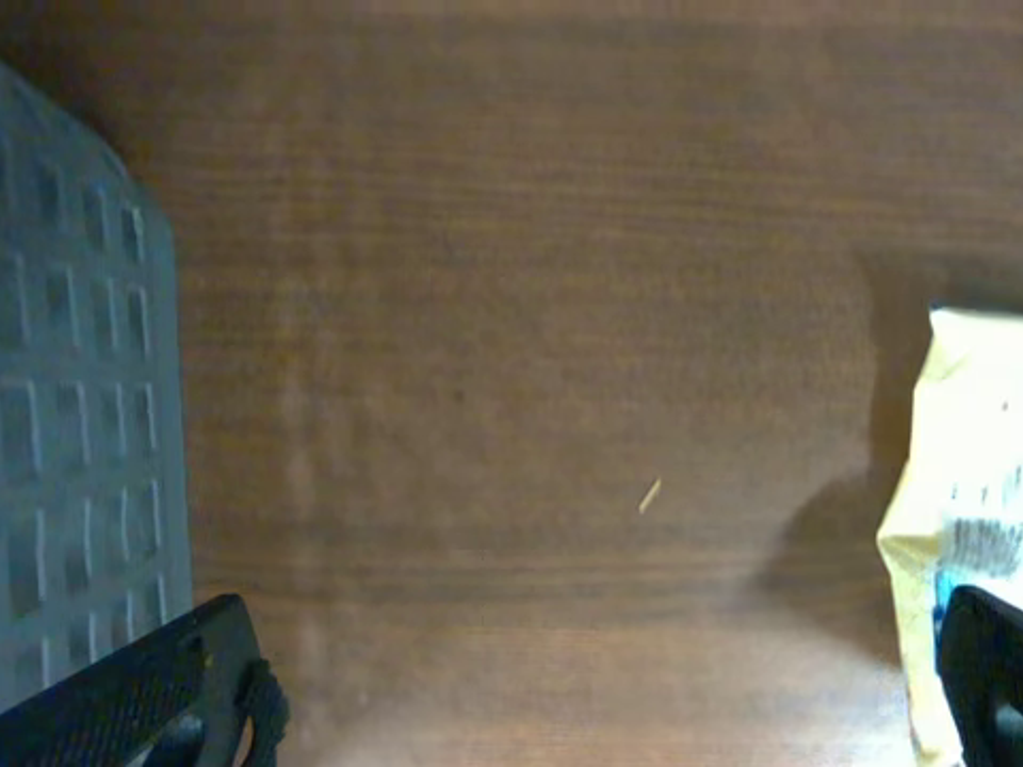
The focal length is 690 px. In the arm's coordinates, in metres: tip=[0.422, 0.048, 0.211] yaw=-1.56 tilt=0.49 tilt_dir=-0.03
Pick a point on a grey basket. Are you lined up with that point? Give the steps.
Grey basket: pixel (54, 525)
Spot straight below the gripper: (590, 474)
Gap right in the image: about -0.170 m
Gap up in the image: about -0.010 m
Image right, in the arm's axes = (cos(yaw), sin(yaw)) = (cos(-1.56), sin(-1.56)) = (0.011, -1.000)
Image up, in the arm's axes = (-sin(yaw), cos(yaw)) = (1.000, 0.011)
Move = gap right * image right + gap up * image up = -0.170 * (0.011, -1.000) + (-0.010) * (1.000, 0.011) = (-0.012, 0.170) m
Target = tip + move = (0.422, 0.048) + (-0.012, 0.170) = (0.410, 0.218) m
Length of the move = sqrt((-0.012)^2 + 0.170^2) = 0.170 m
Lined up (within 0.02 m)? 0.170 >= 0.02, so no
